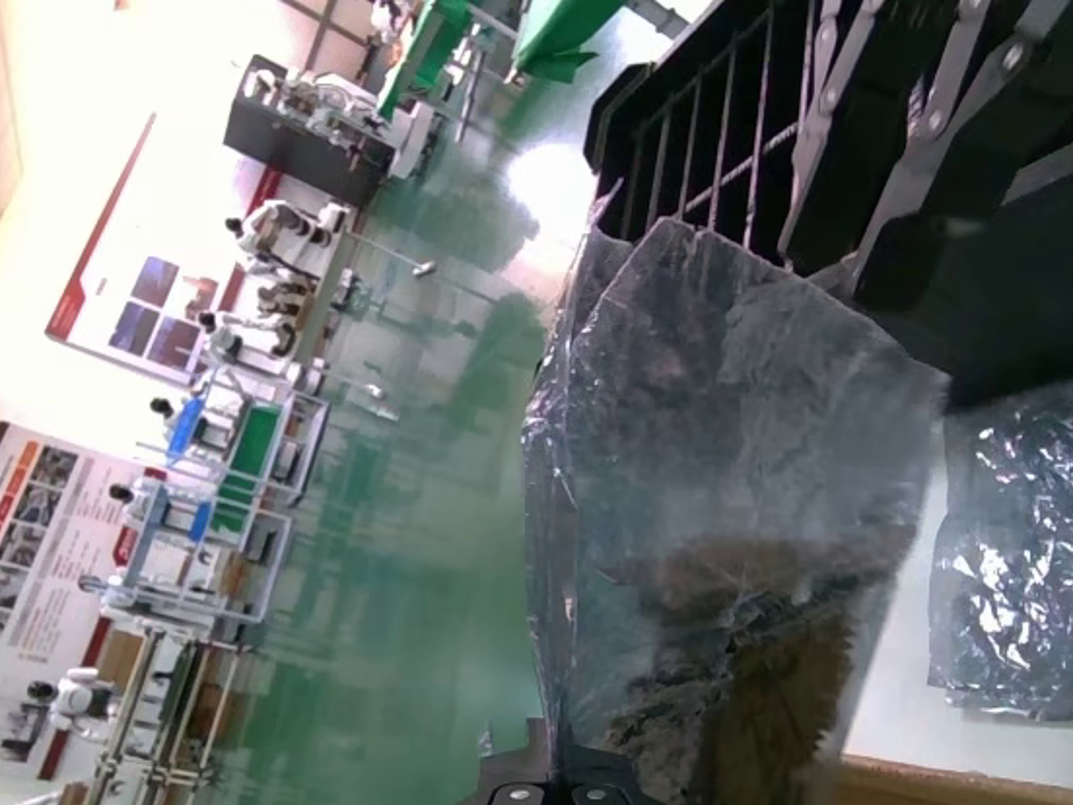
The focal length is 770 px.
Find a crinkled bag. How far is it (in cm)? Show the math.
Pixel: (1050, 547)
Opposite edges: (1037, 389), (1037, 720)
Apparent size = 720 − 389 = 331 px
Physical size ≈ 16.5 cm
Distance from the camera = focal length × physical size / apparent size = 770 × 16.5 / 331 = 38.4 cm
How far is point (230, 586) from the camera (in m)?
6.25
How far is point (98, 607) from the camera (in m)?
6.57
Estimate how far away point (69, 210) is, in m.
6.81
